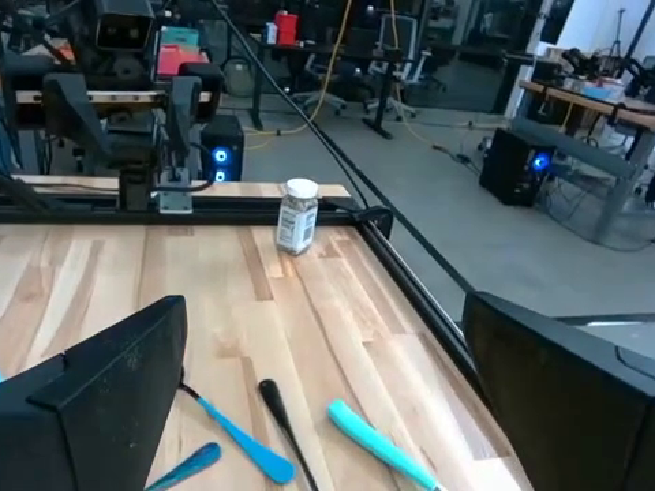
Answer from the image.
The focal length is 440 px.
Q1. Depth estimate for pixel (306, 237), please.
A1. 0.663 m

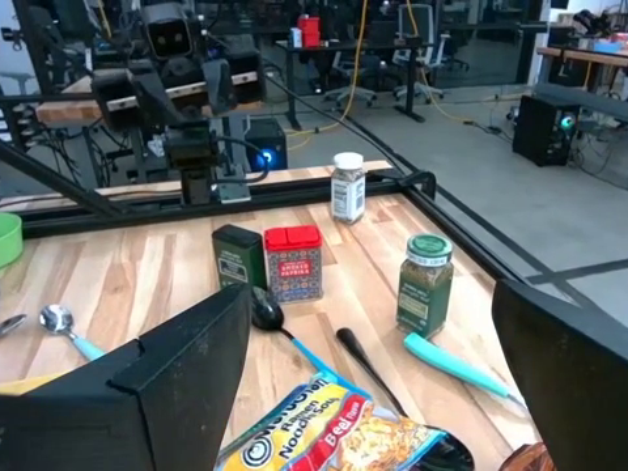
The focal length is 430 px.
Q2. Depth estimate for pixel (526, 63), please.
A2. 5.248 m

